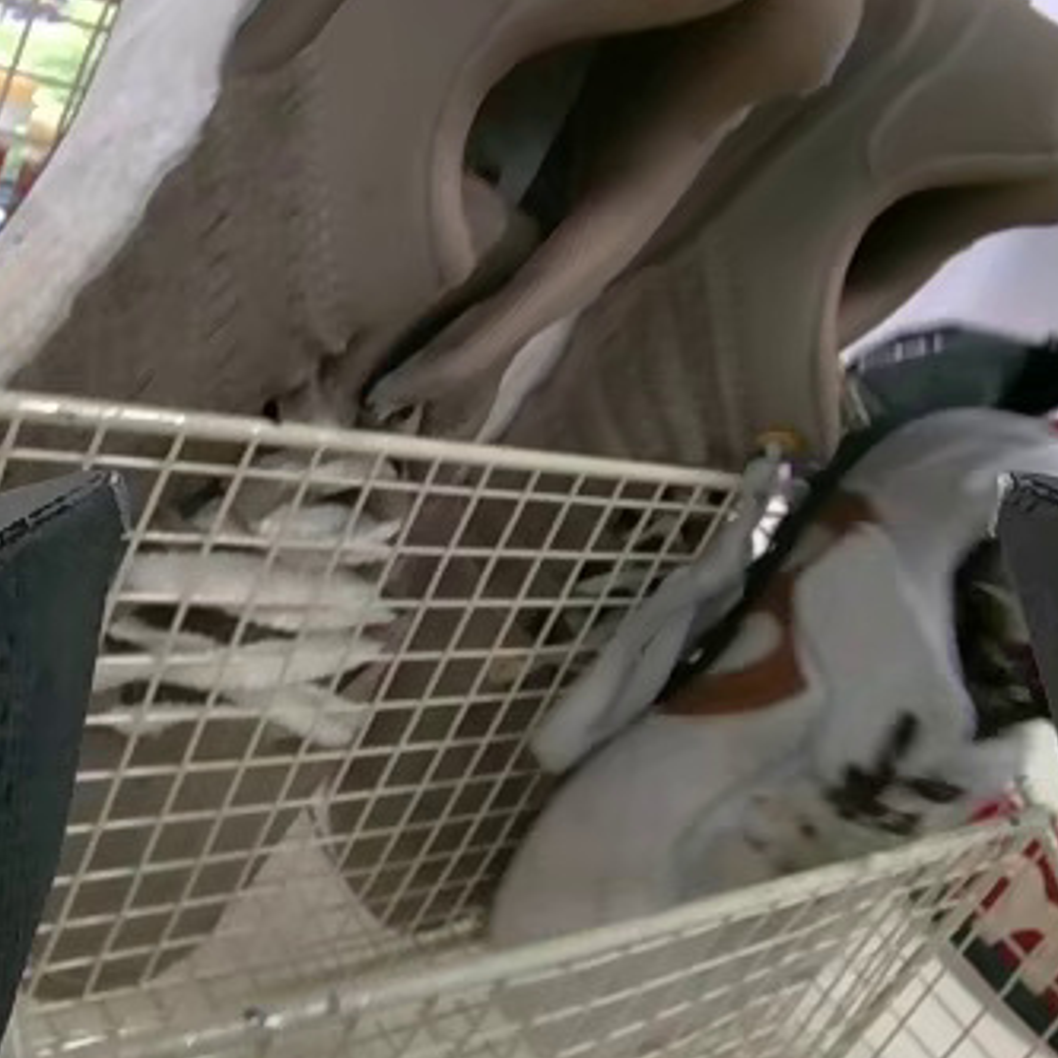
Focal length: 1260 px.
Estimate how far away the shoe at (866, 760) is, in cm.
23.2
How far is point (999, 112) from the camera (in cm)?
23.0
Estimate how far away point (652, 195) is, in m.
0.201
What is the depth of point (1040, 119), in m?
0.228
